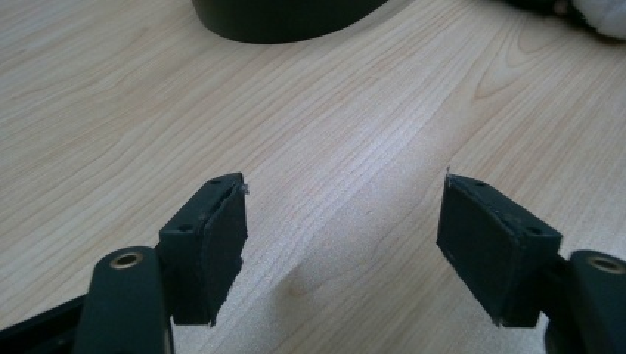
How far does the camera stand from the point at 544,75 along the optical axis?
0.533ft

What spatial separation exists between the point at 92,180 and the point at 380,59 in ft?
0.547

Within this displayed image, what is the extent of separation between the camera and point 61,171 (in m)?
0.165

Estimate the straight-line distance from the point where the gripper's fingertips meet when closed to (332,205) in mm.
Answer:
23

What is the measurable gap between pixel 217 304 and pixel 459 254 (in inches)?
2.53

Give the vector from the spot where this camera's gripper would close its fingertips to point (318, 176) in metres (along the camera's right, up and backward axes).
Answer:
(-0.007, 0.008, -0.031)

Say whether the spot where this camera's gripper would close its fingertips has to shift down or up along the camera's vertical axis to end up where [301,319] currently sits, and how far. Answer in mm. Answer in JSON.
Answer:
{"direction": "down", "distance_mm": 42}

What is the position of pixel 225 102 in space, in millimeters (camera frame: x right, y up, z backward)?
(-50, 42, -180)

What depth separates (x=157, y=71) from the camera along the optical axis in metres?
0.204

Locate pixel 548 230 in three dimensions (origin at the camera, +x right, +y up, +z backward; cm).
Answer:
(4.8, -1.1, -6.5)

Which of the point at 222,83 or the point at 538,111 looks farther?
the point at 222,83

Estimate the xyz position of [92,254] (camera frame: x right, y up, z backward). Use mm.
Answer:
(-94, -33, -136)

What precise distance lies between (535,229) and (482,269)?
0.054 ft

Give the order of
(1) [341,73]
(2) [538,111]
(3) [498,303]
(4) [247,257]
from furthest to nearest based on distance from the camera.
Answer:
(1) [341,73] > (2) [538,111] > (4) [247,257] > (3) [498,303]

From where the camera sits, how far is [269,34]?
0.201 metres

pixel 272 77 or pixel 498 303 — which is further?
pixel 272 77

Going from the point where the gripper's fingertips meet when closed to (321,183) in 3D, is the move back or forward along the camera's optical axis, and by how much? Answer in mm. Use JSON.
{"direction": "forward", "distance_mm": 29}

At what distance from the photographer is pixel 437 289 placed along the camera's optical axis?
0.368 feet

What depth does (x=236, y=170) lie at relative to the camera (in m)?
0.153

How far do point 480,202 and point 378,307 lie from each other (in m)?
0.054

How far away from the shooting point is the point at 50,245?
0.141 m

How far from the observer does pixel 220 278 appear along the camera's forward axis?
79 mm

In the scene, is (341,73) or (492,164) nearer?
(492,164)

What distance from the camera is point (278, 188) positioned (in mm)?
144

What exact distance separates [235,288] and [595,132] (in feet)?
0.548

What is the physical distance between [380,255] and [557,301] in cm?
6.3

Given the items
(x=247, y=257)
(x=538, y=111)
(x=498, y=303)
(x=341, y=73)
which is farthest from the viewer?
(x=341, y=73)
